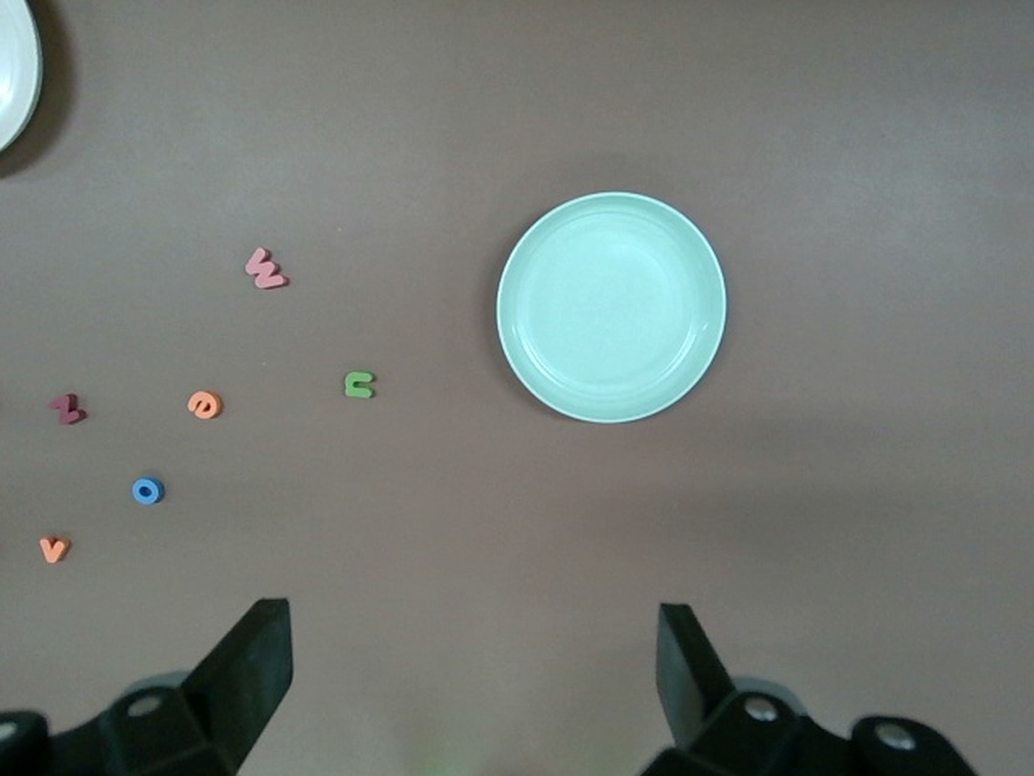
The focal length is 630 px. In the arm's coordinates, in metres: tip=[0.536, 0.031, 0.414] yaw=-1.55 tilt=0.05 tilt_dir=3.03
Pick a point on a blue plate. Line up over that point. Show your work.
Blue plate: at (611, 286)
Where the gripper would land: (507, 380)
Offset right in the image ≈ 0.094 m
Offset up in the image ≈ 0.084 m
Image right, in the arm's axes = (cos(yaw), sin(yaw)) = (cos(-1.55), sin(-1.55)) = (0.021, -1.000)
Image up, in the arm's axes = (-sin(yaw), cos(yaw)) = (1.000, 0.021)
Move = offset right · image right + offset up · image up = 0.094 · (0.021, -1.000) + 0.084 · (1.000, 0.021) = (0.086, -0.092) m
New position = tip + move = (0.536, 0.031) + (0.086, -0.092) = (0.622, -0.061) m
Distance to move = √(0.086² + (-0.092)²) = 0.126 m
Lined up before the move (within 0.02 m)? 0.126 ≥ 0.02, so no
